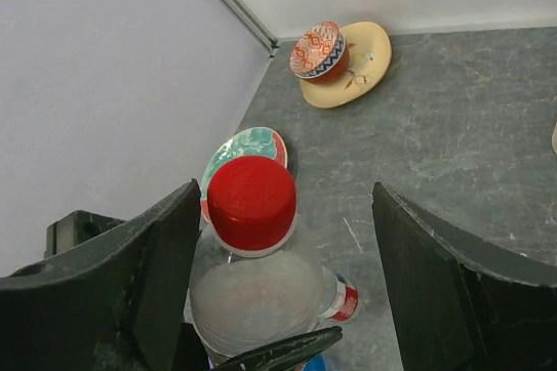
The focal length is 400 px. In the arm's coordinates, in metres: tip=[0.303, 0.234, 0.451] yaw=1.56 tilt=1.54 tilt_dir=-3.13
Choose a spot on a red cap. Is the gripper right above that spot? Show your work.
Red cap: at (250, 192)
Where the gripper would land: (286, 191)
Offset right in the picture ≈ -0.005 m
Offset up in the picture ≈ -0.006 m
Picture right, in the arm's axes = (cos(yaw), sin(yaw)) = (cos(1.56), sin(1.56)) = (0.011, 1.000)
Picture up, in the arm's axes = (-sin(yaw), cos(yaw)) = (-1.000, 0.011)
Move = offset right * picture right + offset up * picture up = -0.005 * (0.011, 1.000) + (-0.006) * (-1.000, 0.011) = (0.006, -0.005) m
Goal = tip + move = (0.303, 0.234) + (0.006, -0.005) = (0.309, 0.229) m
Distance to move = sqrt(0.006^2 + (-0.005)^2) = 0.008 m
Lined up (within 0.02 m)? 0.008 < 0.02, so yes
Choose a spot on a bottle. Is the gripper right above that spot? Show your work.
Bottle: at (263, 288)
Where the gripper would land: (286, 191)
Offset right in the picture ≈ -0.030 m
Offset up in the picture ≈ -0.023 m
Picture right, in the arm's axes = (cos(yaw), sin(yaw)) = (cos(1.56), sin(1.56)) = (0.011, 1.000)
Picture up, in the arm's axes = (-sin(yaw), cos(yaw)) = (-1.000, 0.011)
Move = offset right * picture right + offset up * picture up = -0.030 * (0.011, 1.000) + (-0.023) * (-1.000, 0.011) = (0.023, -0.030) m
Goal = tip + move = (0.303, 0.234) + (0.023, -0.030) = (0.326, 0.204) m
Distance to move = sqrt(0.023^2 + (-0.030)^2) = 0.038 m
Lined up (within 0.02 m)? 0.038 >= 0.02, so no
